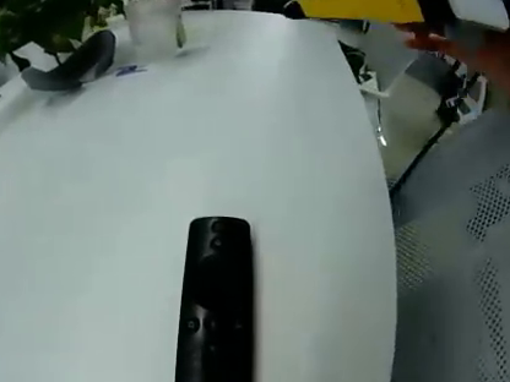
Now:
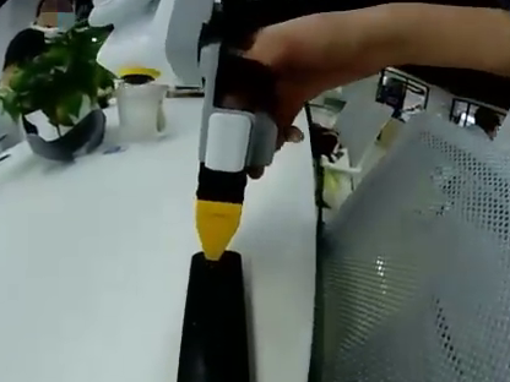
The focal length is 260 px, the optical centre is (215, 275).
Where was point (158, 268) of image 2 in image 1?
hidden
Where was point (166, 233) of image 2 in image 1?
[227, 179]
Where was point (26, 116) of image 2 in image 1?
[15, 52]
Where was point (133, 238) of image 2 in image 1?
[186, 185]
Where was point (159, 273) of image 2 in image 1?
hidden
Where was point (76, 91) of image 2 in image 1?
[76, 12]
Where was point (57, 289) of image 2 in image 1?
[101, 264]
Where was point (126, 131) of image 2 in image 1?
[141, 49]
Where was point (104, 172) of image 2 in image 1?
[124, 97]
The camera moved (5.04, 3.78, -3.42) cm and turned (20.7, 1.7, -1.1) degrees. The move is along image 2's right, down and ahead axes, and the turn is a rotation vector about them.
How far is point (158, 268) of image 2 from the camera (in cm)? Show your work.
Same point in image 1: hidden, so can't triangulate
Depth by eye: about 20.7 cm
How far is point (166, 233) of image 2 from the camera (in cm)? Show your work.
Same point in image 1: (227, 179)
Lens distortion: too large to triangulate
Depth by eye: about 24.1 cm
